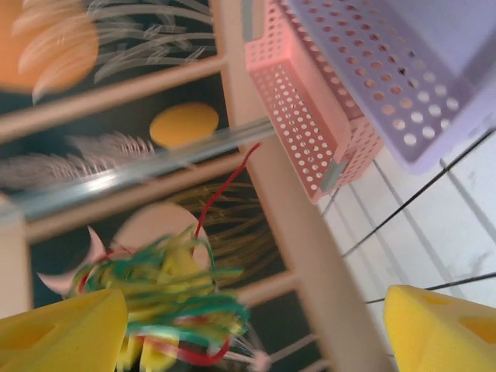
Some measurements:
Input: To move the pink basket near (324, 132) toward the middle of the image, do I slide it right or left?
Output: left
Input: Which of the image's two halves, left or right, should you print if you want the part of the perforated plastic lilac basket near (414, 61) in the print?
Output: right
